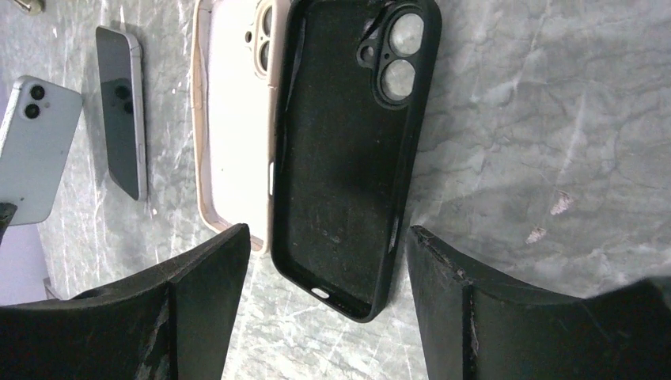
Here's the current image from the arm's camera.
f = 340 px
Query: How far away from the fingertips is the black case at (348, 131)?
Result: Approximately 4.8 centimeters.
Query: How far does the arm still need to advance before the fingertips are even with the beige case at (233, 89)?
Result: Approximately 9.7 centimeters.
Query: how much further forward from the fingertips to the bare phone at (40, 120)
Result: Approximately 18.1 centimeters.
Query: Verify: TCP axis passes within 4 centimeters of the beige case at (233, 89).
Result: No.
